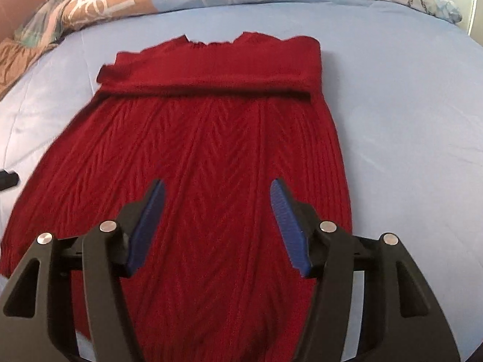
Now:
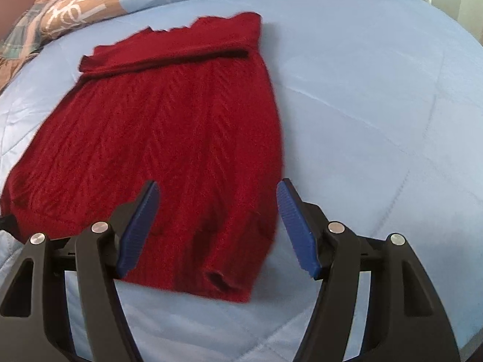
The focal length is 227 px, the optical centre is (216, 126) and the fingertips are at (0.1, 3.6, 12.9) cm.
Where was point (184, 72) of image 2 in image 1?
[229, 111]
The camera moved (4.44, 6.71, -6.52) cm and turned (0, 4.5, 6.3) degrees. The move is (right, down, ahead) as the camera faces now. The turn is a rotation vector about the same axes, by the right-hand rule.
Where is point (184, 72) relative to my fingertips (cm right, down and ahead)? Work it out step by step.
Same point in image 1: (229, 111)
Lens distortion: small
With the camera's turn undone = (229, 111) rotated by (0, -4.5, -6.3) degrees = (209, 111)
Parallax in y = 111 − 72 = 39 px
Pixels from centre = 111 − 126 = -15 px
Depth = (focal length × move down − pixels from centre × move ahead) / parallax = (227 × 6.71 − (-15) × (-6.52)) / 39 = (1523.17 − 97.8) / 39 = 1425.37 / 39 = 36.5 cm
Right of the camera ≈ -5.2 cm
Down from the camera ≈ -8.8 cm
Offset = (right, down, depth) − fingertips = (-5.2, -8.8, 36.5) − (0.1, 3.6, 12.9) = (-5.3, -12.4, 23.6) cm
Between the fingers? no
